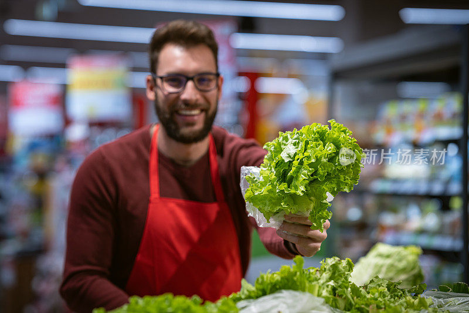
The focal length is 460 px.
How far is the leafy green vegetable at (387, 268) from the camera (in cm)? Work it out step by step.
Endpoints: (350, 273), (424, 278)
Physical size ~ 39.5 cm
Size in pixels = sqrt((424 - 350)**2 + (278 - 273)**2) = 74 px
Distance = focal length * physical size / size in pixels = 460 * 39.5 / 74 = 245.5 cm
